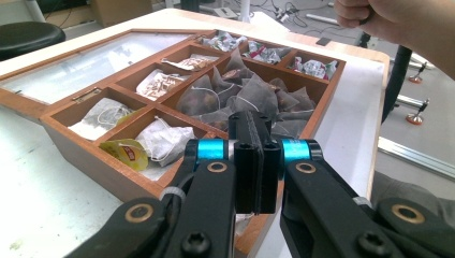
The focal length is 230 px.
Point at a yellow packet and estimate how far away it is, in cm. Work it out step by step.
Pixel: (126, 148)
Edges: (112, 141), (147, 162)
Size in pixels = √((147 − 112)² + (162 − 141)²) = 41 px
Actual size ≈ 2.8 cm
Distance = focal length × actual size ÷ size in pixels = 230 × 2.8 ÷ 41 = 15.7 cm
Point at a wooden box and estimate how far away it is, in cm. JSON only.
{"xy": [57, 113], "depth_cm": 19.2}
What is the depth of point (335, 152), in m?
0.238
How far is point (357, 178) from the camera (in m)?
0.213
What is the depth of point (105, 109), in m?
0.208
